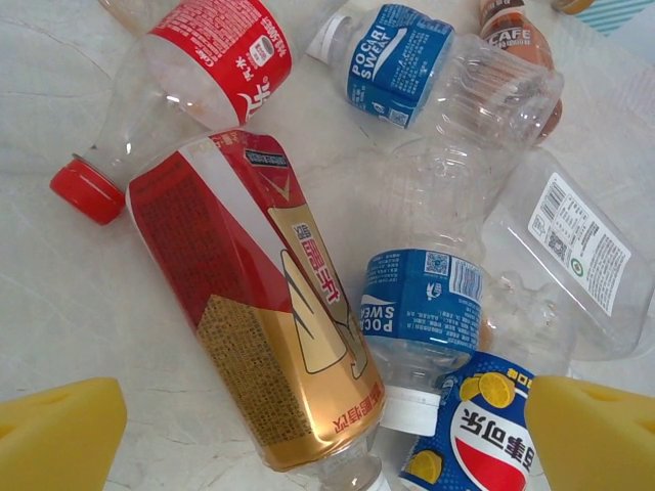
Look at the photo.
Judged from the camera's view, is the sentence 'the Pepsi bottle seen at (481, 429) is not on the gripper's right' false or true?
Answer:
false
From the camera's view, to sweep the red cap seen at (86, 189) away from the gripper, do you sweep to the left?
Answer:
yes
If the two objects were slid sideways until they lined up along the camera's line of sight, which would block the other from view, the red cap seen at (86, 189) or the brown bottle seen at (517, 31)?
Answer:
the red cap
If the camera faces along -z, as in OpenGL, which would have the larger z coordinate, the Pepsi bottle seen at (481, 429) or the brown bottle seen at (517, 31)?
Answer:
the Pepsi bottle
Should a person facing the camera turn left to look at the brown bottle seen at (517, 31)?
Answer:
yes
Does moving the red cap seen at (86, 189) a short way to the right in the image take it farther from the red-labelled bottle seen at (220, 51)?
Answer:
no
